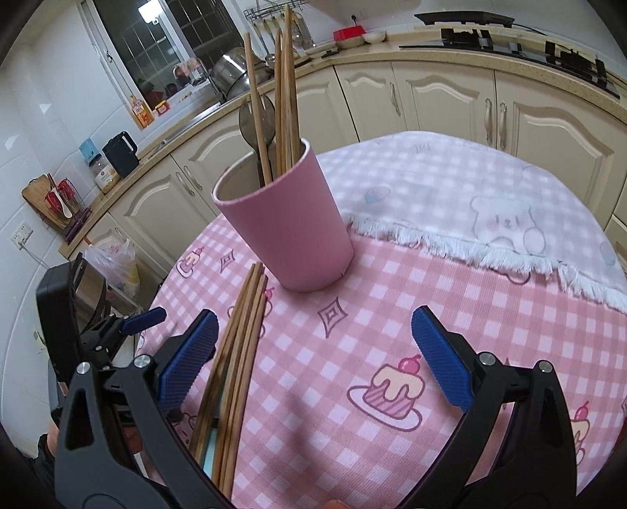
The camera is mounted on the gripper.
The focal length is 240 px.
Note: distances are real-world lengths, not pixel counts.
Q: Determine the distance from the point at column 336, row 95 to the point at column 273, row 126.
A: Around 107.9cm, point to point.
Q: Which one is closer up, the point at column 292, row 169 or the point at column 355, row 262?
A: The point at column 292, row 169, by the look of it.
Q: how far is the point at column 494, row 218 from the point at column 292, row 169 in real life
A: Straight line: 18.6cm.
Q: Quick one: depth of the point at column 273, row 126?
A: Roughly 18.2cm.
